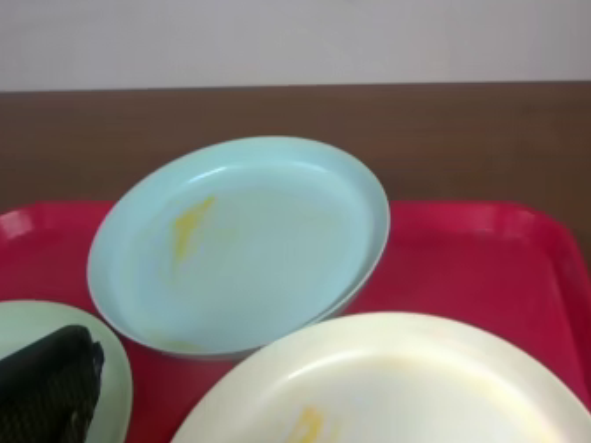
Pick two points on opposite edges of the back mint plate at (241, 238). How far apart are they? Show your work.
Physical span ≈ 18.7 cm
Opposite edges: (99, 308), (376, 180)
Span in the image = √((376 − 99)² + (308 − 180)²) = 305 px
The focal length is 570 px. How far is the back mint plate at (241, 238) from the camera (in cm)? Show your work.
Distance = focal length × physical span / span in the image = 570 × 18.7 / 305 = 34.9 cm
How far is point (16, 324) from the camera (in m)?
0.314
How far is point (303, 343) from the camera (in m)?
0.283
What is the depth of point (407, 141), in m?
0.512
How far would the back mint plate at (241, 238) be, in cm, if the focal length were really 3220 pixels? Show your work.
Distance = focal length × physical span / span in the image = 3220 × 18.7 / 305 = 197.4 cm
